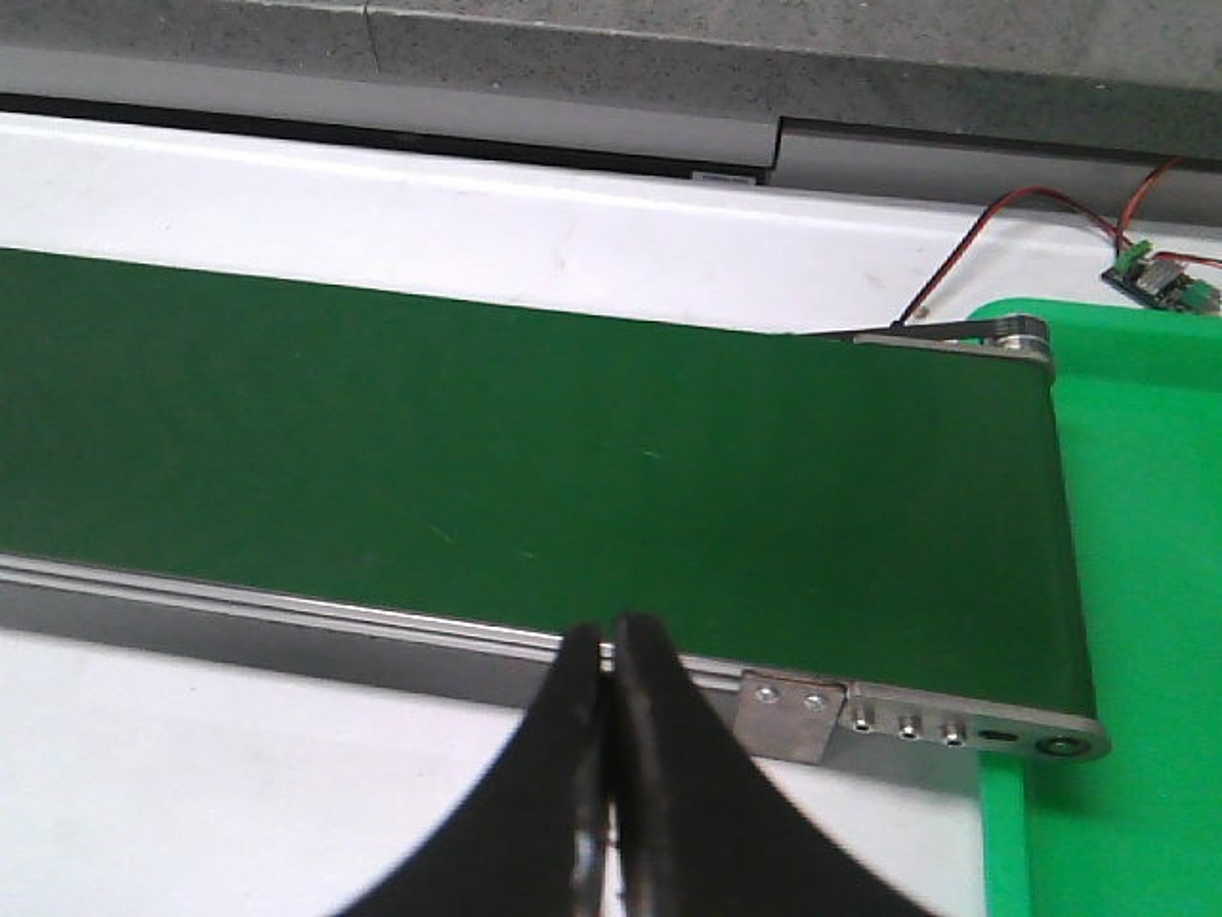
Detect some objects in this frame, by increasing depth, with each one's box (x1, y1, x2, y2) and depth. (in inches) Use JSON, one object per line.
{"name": "green mat", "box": [978, 300, 1222, 917], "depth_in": 13.2}
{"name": "dark green board", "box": [0, 250, 1094, 716], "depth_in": 13.3}
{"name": "small green circuit board", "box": [1102, 241, 1222, 315], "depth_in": 19.1}

